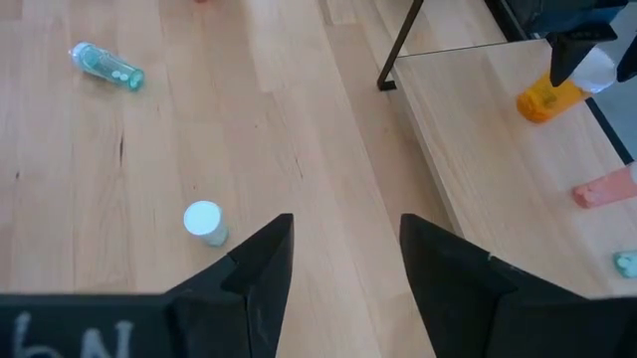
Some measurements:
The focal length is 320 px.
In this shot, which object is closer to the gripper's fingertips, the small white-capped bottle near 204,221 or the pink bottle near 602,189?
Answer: small white-capped bottle
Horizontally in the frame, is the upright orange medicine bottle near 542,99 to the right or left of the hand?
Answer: right
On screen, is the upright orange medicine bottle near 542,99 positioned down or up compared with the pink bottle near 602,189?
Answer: up
